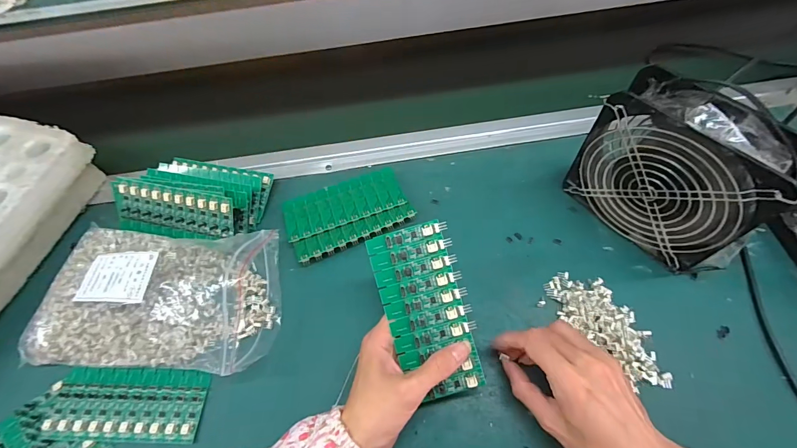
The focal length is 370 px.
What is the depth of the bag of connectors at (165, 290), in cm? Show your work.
Edges: (37, 307), (281, 314)
Actual size ≈ 24.4 cm
Size in pixels = sqrt((281 - 37)^2 + (314 - 307)^2) = 244 px
Distance = focal length * actual size / size in pixels = 370 * 24.4 / 244 = 37.0 cm
